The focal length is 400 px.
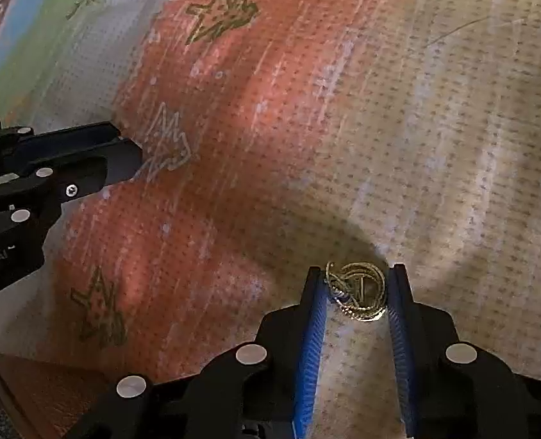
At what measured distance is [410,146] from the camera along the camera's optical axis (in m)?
0.124

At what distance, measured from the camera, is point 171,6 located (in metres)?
0.186

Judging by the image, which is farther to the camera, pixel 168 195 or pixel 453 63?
pixel 168 195

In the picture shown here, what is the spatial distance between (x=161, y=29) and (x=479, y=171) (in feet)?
0.553

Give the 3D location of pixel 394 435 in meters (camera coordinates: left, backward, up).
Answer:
(-0.035, -0.106, -0.069)

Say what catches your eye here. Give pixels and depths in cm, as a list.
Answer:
- gold pendant (359, 289): 12.3 cm

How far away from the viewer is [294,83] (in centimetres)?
14.7

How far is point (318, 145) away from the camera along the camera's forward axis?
0.139 meters

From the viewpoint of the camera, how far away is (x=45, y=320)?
0.183m

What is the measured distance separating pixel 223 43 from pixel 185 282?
104 mm

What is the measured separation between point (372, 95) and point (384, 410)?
0.355ft

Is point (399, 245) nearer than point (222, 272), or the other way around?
point (399, 245)

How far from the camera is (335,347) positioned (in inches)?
4.81

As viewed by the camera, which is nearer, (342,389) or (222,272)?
(342,389)

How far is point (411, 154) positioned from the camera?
4.87 inches

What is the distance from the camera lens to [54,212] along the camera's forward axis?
0.124 m

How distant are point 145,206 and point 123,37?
0.339 ft

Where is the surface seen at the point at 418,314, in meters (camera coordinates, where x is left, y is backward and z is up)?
(-0.035, -0.088, -0.024)
